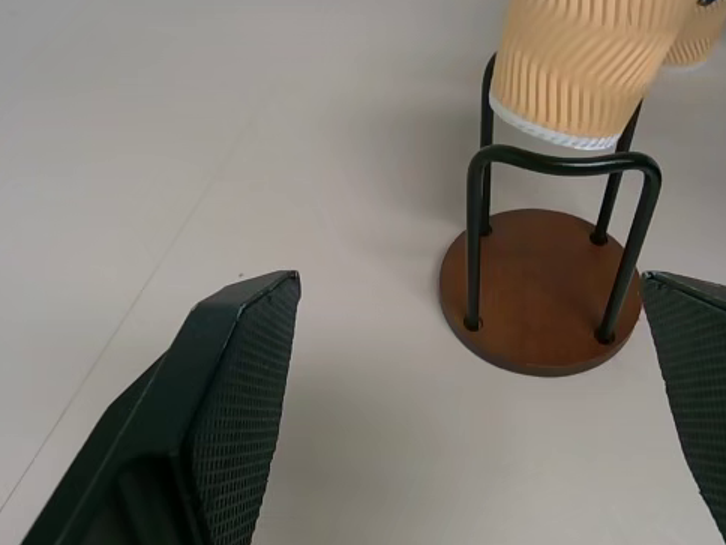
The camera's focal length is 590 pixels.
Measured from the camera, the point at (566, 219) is 324 mm away.
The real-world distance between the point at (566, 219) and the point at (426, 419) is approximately 138 mm.
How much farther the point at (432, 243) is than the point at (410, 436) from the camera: 65 mm.
